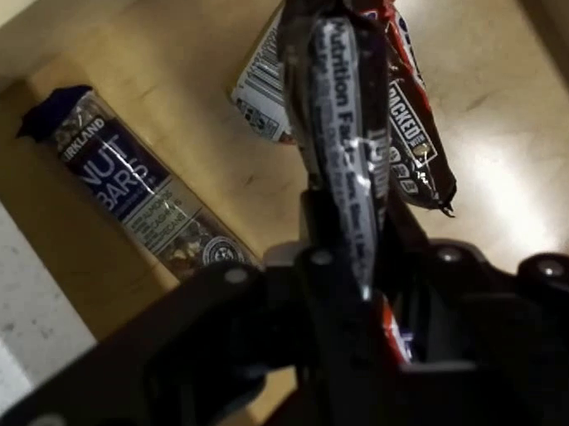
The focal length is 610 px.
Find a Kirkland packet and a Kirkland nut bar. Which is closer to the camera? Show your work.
Kirkland packet: pixel (333, 42), depth ≈ 13.4 cm
Kirkland nut bar: pixel (72, 121), depth ≈ 29.2 cm
Depths: 13.4 < 29.2
Closer: Kirkland packet
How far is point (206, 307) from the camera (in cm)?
10.9
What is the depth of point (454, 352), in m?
0.107
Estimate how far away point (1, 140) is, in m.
0.309
